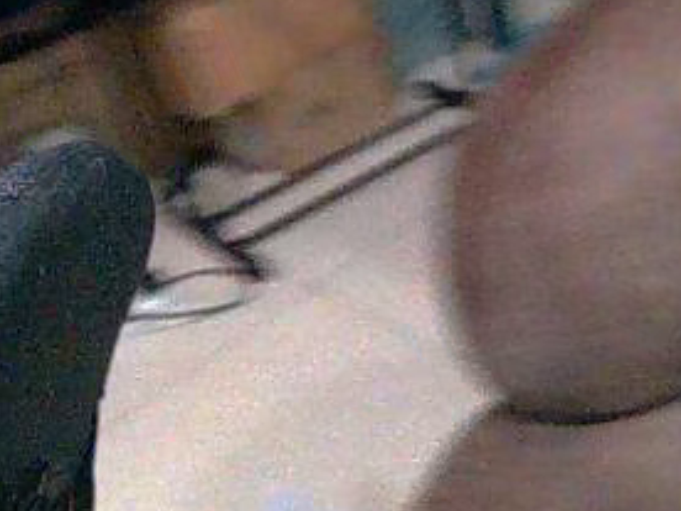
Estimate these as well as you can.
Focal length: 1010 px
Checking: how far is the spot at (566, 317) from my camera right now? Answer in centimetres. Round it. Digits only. 72
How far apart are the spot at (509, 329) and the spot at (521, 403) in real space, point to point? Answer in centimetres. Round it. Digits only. 6
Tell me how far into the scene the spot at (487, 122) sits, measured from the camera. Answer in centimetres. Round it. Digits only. 74
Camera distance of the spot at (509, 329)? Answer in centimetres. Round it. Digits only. 72
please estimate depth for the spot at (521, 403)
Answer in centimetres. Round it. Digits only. 75
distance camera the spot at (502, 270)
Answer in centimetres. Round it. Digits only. 71
